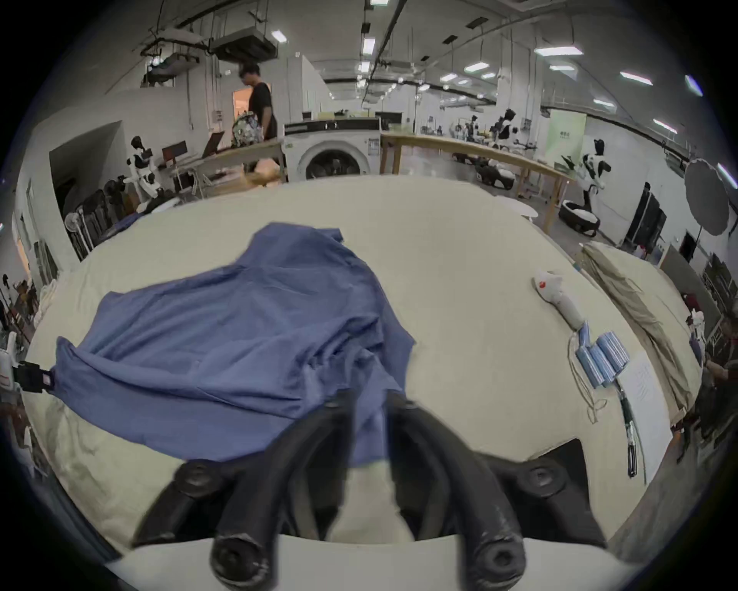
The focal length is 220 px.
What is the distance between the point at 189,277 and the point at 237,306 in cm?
15.6

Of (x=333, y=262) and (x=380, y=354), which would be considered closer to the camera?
(x=380, y=354)

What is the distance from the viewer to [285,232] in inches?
12.91

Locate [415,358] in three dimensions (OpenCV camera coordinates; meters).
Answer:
(0.052, 0.070, 0.235)

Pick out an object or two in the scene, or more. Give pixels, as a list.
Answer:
- shirt (240, 339)

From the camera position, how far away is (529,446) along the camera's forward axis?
0.481ft

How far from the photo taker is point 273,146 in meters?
1.146

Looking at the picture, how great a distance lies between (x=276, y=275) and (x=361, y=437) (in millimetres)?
249

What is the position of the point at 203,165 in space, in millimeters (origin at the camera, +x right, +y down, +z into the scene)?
(-1206, -951, 1107)

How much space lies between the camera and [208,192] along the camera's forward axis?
1402 mm

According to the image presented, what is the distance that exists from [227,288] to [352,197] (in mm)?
460

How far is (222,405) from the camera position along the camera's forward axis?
0.149 m

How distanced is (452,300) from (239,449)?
0.309 meters

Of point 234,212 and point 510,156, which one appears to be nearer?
point 234,212

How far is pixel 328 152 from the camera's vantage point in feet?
3.784

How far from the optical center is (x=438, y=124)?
5.795 meters

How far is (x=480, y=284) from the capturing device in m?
0.327

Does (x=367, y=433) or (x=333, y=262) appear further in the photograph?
(x=333, y=262)
